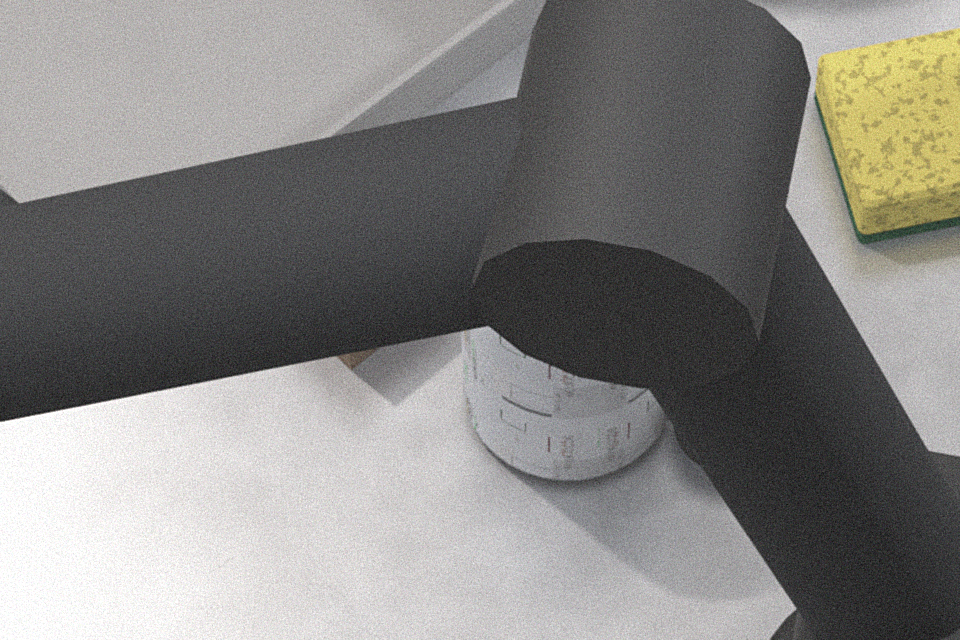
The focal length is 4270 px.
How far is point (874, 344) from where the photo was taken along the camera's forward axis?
4.958 feet

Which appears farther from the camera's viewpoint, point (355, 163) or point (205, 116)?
point (205, 116)

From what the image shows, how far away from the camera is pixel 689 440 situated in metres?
1.222

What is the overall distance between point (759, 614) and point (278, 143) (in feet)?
0.828

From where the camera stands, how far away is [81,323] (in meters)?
1.167

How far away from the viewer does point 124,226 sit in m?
1.166

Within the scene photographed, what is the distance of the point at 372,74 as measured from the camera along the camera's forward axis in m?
1.564

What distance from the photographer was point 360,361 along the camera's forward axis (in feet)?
4.949

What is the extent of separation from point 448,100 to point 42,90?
149 millimetres

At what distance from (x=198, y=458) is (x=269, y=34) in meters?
0.175

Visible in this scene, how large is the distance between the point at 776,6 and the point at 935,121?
91mm

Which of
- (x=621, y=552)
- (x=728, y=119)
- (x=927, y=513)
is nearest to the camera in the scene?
(x=728, y=119)

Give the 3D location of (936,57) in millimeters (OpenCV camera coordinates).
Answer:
(164, -94, 1535)

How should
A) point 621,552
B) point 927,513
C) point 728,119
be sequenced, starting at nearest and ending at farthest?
point 728,119 < point 927,513 < point 621,552

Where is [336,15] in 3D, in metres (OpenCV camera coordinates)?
(-0.053, -0.112, 1.577)

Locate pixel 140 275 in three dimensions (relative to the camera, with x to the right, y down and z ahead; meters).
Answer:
(-0.092, -0.012, 1.161)

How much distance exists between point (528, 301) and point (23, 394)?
0.151 m

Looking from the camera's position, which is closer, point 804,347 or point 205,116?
point 804,347

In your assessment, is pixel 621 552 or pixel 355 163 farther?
pixel 621 552

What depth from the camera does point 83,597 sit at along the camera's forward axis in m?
1.466

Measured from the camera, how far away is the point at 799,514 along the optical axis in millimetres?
1237

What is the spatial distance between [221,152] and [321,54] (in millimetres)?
55

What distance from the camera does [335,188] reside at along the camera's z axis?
1.148m
